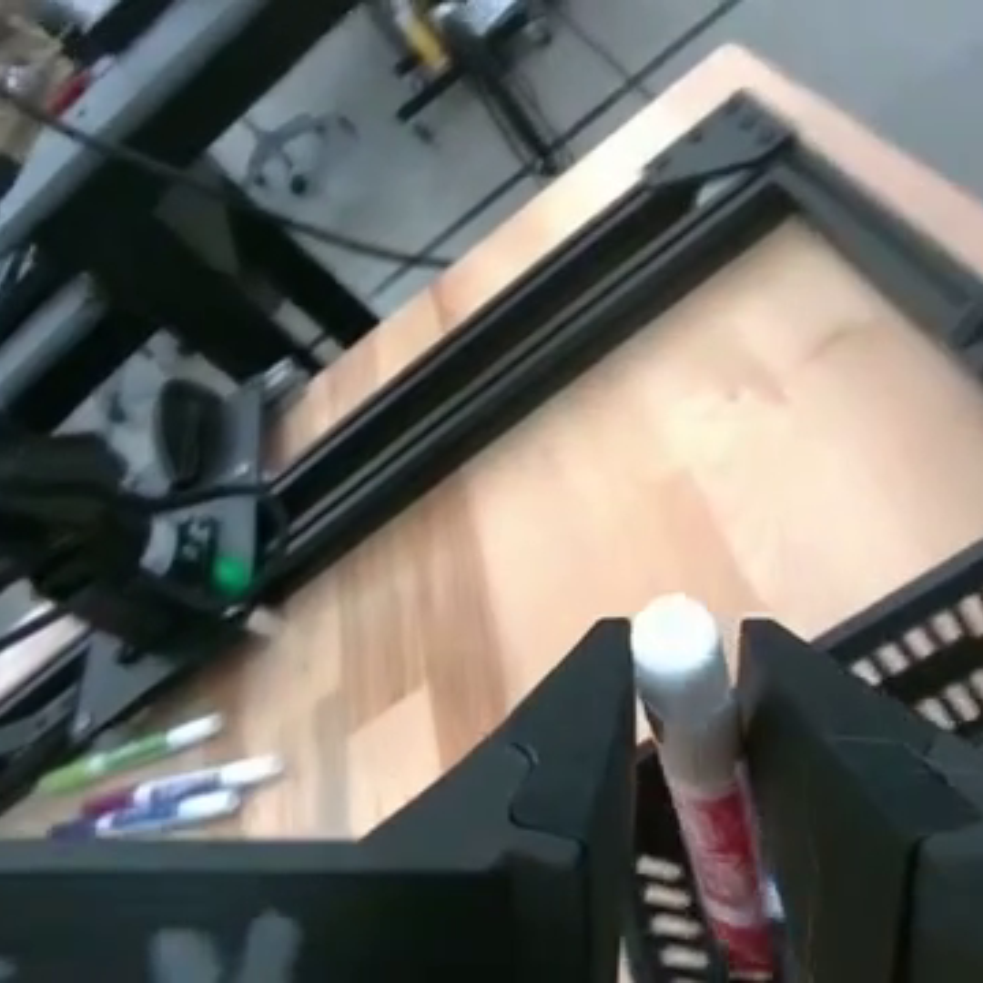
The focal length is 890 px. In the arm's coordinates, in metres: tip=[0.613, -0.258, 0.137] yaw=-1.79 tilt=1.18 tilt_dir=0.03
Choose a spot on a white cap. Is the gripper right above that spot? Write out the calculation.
White cap: pixel (678, 694)
Where the gripper would land: (685, 646)
Offset right in the picture ≈ 0.003 m
Offset up in the picture ≈ -0.012 m
Picture right, in the arm's axes = (cos(yaw), sin(yaw)) = (cos(-1.79), sin(-1.79)) = (-0.217, -0.976)
Picture up, in the arm's axes = (-sin(yaw), cos(yaw)) = (0.976, -0.217)
Move = offset right × picture right + offset up × picture up = 0.003 × (-0.217, -0.976) + (-0.012) × (0.976, -0.217) = (-0.012, 0.000) m
Target = tip + move = (0.613, -0.258) + (-0.012, 0.000) = (0.601, -0.258) m
Length of the move = √((-0.012)² + 0.000²) = 0.012 m
Lined up (within 0.02 m)? 0.012 < 0.02, so yes
